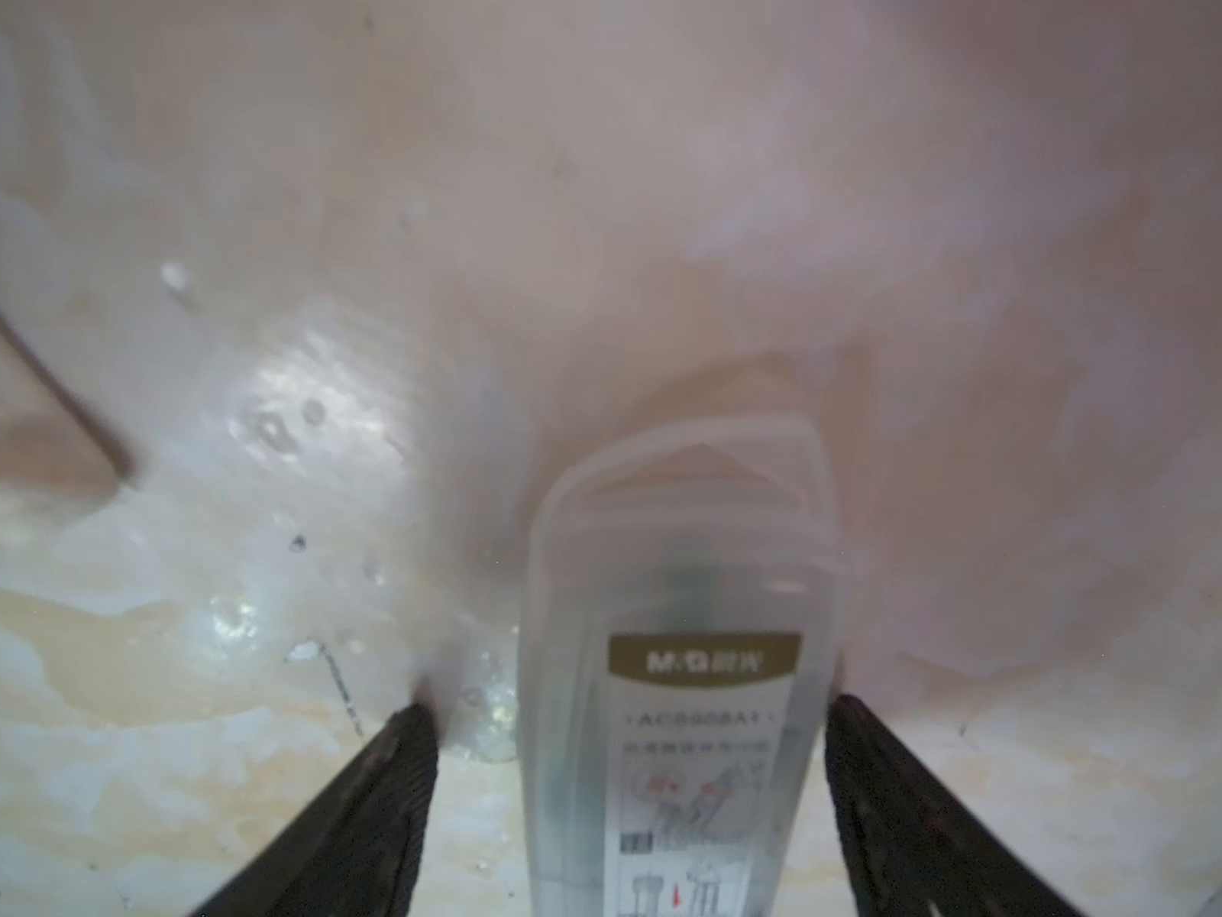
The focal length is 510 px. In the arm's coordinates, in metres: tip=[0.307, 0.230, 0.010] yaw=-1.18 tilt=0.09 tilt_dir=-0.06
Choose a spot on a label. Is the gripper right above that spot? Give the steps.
Label: at (697, 689)
Going straight down, the gripper lands at: (635, 738)
Error right in the image ≈ 0.008 m
Error up in the image ≈ 0.027 m
Image right, in the arm's axes = (cos(yaw), sin(yaw)) = (cos(-1.18), sin(-1.18)) = (0.381, -0.925)
Image up, in the arm's axes = (-sin(yaw), cos(yaw)) = (0.925, 0.381)
Move = error right · image right + error up · image up = 0.008 · (0.381, -0.925) + 0.027 · (0.925, 0.381) = (0.028, 0.003) m
Target = tip + move = (0.307, 0.230) + (0.028, 0.003) = (0.335, 0.233) m
Distance to move = √(0.028² + 0.003²) = 0.028 m
Lined up (within 0.02 m)? 0.028 ≥ 0.02, so no
